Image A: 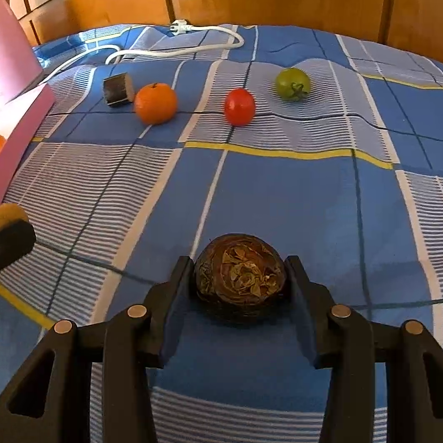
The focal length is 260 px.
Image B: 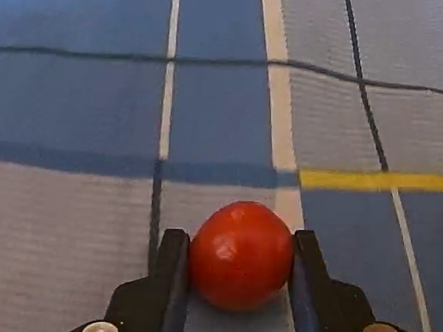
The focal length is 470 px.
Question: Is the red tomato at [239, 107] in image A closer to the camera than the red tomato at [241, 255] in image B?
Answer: no

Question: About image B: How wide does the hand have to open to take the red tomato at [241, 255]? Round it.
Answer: 1 inch

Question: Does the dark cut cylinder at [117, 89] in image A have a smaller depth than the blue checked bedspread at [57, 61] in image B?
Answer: no

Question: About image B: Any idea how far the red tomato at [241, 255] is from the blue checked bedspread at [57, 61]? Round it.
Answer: 4 inches

